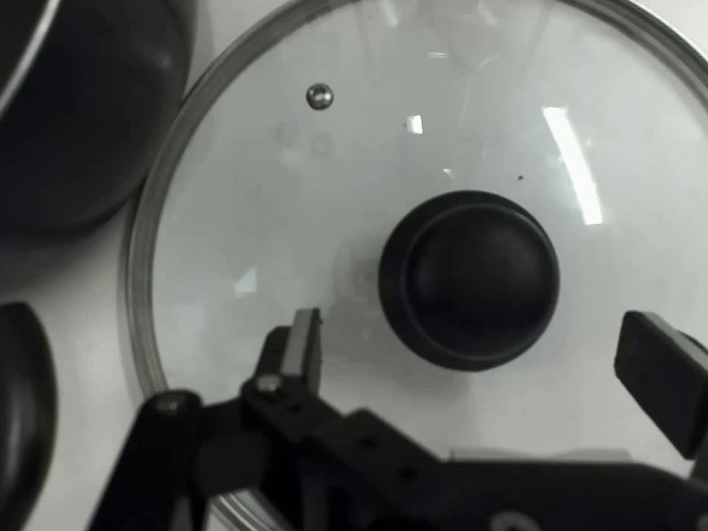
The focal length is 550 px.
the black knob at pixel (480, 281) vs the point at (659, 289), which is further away the point at (659, 289)
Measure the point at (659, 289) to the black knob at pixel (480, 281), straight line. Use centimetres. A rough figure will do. 9 centimetres
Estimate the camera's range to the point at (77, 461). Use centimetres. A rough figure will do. 22 centimetres
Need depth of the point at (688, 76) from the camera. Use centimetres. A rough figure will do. 21 centimetres
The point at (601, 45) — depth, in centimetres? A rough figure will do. 21 centimetres
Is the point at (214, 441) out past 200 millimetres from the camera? no
